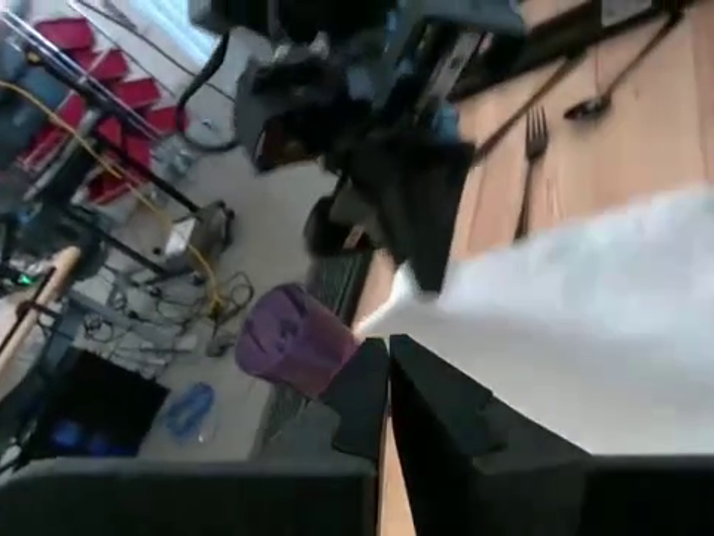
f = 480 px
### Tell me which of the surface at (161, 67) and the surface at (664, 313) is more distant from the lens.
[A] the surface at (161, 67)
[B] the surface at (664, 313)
[A] the surface at (161, 67)

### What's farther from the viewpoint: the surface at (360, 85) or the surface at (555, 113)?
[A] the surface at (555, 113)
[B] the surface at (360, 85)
[A] the surface at (555, 113)

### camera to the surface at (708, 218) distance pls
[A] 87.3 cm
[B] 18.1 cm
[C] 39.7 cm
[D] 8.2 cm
[C] 39.7 cm

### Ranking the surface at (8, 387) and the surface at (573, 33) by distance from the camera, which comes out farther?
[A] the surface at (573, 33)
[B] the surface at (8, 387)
[B] the surface at (8, 387)

